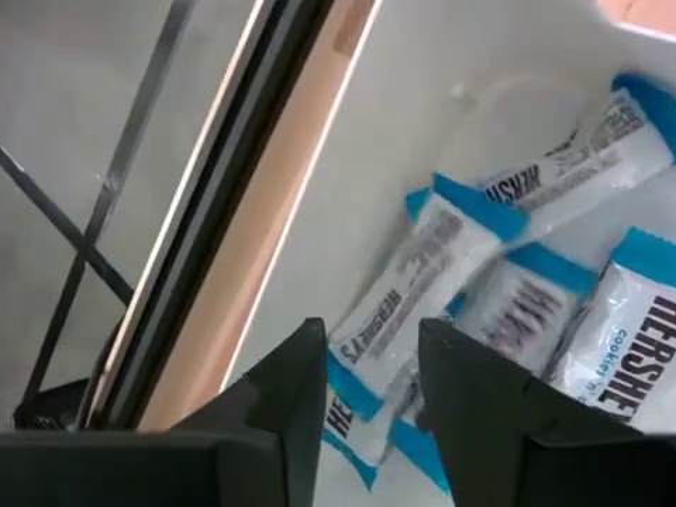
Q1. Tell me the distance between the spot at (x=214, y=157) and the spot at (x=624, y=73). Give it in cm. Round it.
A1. About 16 centimetres.

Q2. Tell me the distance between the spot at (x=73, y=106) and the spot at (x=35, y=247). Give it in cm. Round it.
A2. About 57 centimetres.

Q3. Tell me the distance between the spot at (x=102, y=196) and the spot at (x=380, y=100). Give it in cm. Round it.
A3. About 167 centimetres.

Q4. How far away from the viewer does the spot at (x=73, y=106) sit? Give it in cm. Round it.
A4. About 161 centimetres.

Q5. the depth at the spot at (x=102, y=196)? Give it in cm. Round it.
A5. About 156 centimetres.

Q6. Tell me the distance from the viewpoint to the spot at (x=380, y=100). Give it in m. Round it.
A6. About 0.12 metres.

